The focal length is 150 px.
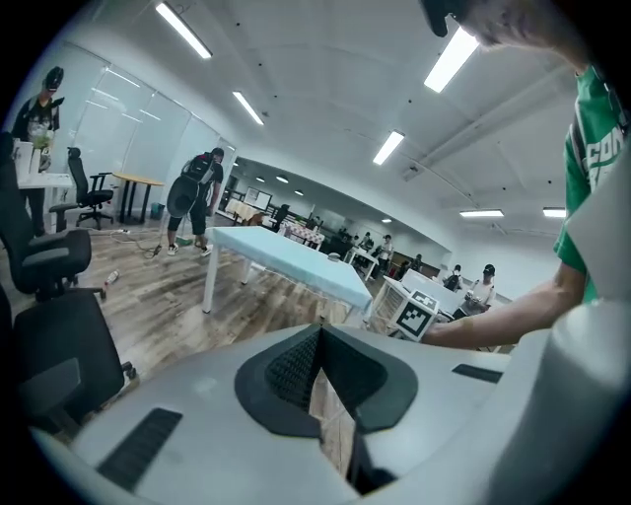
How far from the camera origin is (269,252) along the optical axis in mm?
948

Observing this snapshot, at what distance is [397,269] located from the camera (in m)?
5.248

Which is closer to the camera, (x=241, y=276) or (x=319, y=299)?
(x=241, y=276)

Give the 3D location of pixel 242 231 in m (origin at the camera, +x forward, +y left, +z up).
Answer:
(1.124, 0.623, 0.174)

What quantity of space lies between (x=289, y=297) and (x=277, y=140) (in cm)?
435.5

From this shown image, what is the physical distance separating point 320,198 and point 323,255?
421.5 centimetres

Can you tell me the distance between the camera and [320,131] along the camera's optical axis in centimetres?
353.5

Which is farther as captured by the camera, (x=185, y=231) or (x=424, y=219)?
(x=424, y=219)

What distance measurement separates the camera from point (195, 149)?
2.547 meters

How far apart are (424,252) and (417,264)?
1085mm

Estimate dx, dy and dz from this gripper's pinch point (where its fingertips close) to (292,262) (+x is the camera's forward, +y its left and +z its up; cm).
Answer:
(82.8, 17.8, -1.1)

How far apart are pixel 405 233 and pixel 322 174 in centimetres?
378.6

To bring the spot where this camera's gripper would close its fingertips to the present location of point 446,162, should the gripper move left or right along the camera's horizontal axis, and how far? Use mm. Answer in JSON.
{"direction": "right", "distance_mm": 2709}

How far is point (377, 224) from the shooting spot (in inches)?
208.95

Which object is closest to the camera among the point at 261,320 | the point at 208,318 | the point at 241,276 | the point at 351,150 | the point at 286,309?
the point at 208,318

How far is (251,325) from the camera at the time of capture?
1.190 meters

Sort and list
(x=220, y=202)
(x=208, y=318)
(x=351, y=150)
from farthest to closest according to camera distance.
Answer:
(x=220, y=202) → (x=351, y=150) → (x=208, y=318)

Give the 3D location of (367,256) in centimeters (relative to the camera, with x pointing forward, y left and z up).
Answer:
(429.7, -142.5, -12.5)

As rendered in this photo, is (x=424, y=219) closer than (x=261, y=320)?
No

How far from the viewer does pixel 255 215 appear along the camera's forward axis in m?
3.714

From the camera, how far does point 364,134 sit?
297.2cm

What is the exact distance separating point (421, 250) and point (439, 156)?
12.740 ft

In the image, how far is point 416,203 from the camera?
393.3 centimetres

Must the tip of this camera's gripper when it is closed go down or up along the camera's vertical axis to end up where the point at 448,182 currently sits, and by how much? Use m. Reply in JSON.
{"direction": "up", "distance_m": 1.493}

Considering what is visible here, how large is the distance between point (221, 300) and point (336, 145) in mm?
4446

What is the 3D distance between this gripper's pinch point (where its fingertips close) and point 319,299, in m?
2.213

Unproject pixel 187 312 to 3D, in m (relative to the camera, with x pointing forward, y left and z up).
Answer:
(0.946, 1.079, -0.490)
